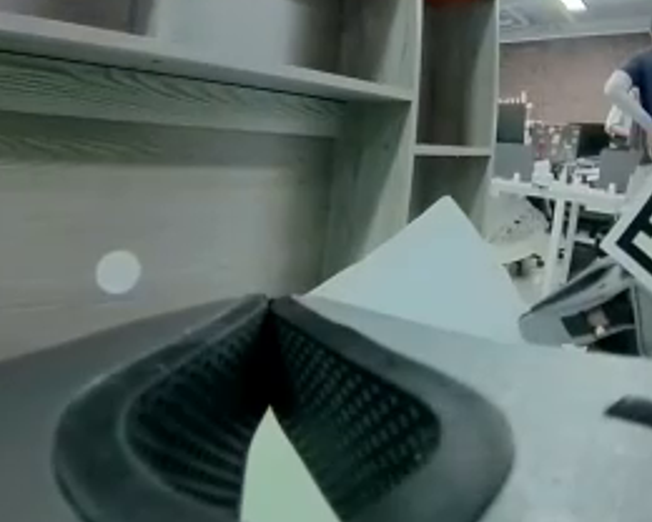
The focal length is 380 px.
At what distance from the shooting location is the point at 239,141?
43.2 cm

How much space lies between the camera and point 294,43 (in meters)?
0.439

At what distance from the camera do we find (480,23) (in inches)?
22.46

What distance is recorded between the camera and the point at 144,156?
0.362m

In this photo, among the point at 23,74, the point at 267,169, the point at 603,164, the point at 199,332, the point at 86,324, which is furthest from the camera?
the point at 603,164

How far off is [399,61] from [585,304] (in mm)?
339

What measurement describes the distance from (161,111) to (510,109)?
2.661 m

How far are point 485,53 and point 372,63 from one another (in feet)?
0.892

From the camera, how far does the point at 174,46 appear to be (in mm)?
223

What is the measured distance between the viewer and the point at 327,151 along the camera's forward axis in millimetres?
536

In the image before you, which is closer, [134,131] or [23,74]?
[23,74]

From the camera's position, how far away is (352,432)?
0.087 meters

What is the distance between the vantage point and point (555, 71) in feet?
15.017

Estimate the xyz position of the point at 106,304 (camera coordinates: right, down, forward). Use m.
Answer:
(-0.237, 0.062, 0.395)

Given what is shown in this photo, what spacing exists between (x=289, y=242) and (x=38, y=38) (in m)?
0.412

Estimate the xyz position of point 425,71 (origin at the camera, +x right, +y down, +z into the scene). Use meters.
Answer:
(0.199, -0.343, 0.648)

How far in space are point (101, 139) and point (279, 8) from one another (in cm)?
28.2

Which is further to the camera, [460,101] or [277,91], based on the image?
[460,101]

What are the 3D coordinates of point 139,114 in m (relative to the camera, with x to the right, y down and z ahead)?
(-0.190, -0.139, 0.332)

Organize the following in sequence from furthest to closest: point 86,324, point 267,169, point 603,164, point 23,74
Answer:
point 603,164
point 267,169
point 86,324
point 23,74

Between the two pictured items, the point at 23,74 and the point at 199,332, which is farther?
the point at 23,74

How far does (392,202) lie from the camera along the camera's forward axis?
1.596ft

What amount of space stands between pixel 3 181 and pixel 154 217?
162 mm
